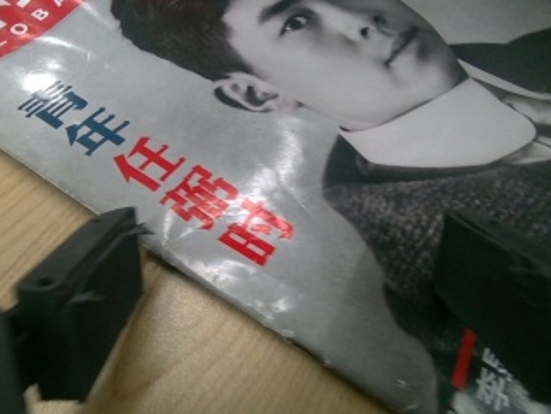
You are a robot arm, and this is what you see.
The distance between the lens and the surface at (204, 209) is 10.8 cm.
In this photo, of the surface at (390, 106) and the surface at (331, 295), the more distant one is the surface at (390, 106).
Along the camera's viewing axis, the surface at (398, 197) is 11.7 cm out.
The range from the camera to the surface at (6, 152) is 11.4 cm.
